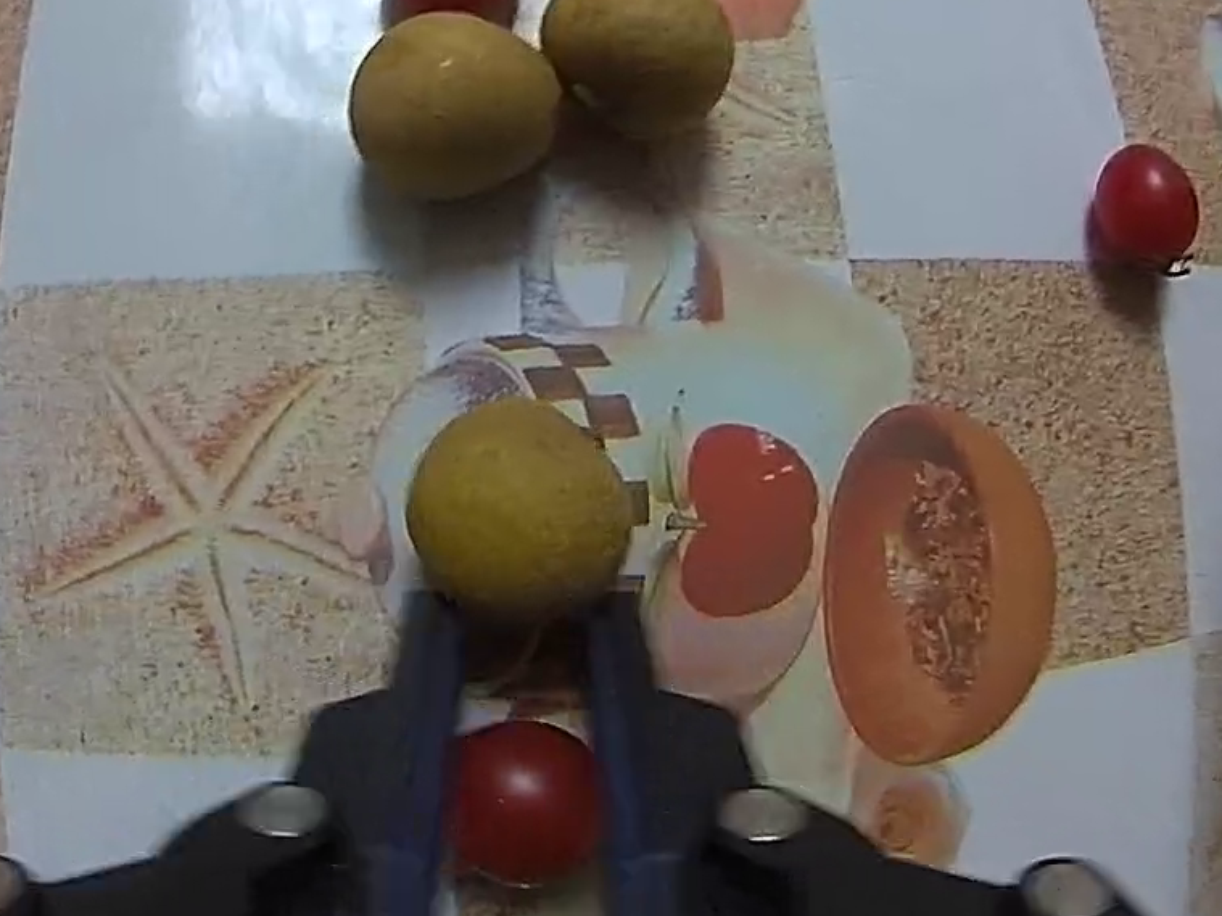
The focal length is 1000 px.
would the green fruit near [520, 514] be more than 60 mm across
No.
In this picture, how far from the camera is the red cherry tomato near [520, 812]? Roughly is fine.
Approximately 108 mm.
